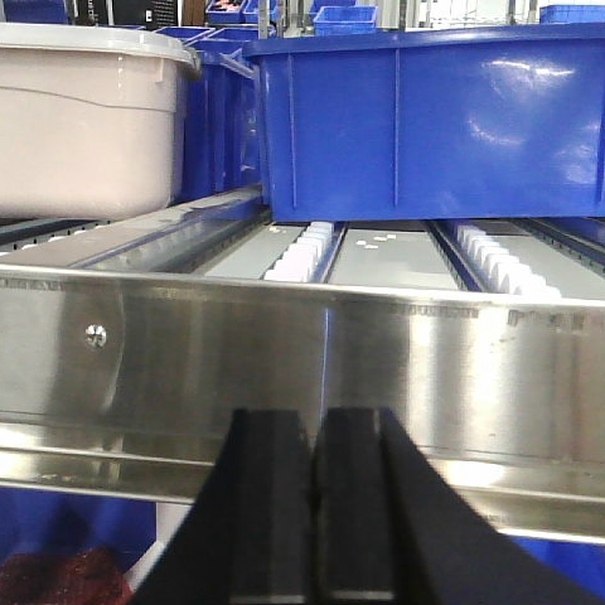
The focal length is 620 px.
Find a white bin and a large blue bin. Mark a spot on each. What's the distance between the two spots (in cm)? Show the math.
White bin: at (29, 120), depth ≈ 49.5 cm
Large blue bin: at (484, 115), depth ≈ 56.6 cm
Gap in the image plane ≈ 37.9 cm
Depth gap = 56.6 - 49.5 = 7.1 cm
Distance = sqrt(gap in the image plane^2 + depth gap^2) = sqrt(37.9^2 + 7.1^2) = 38.6 cm
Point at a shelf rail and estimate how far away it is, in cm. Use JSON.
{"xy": [432, 366], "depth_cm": 22.9}
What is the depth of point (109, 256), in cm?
29.5
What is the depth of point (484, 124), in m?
0.57
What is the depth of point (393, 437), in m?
0.10
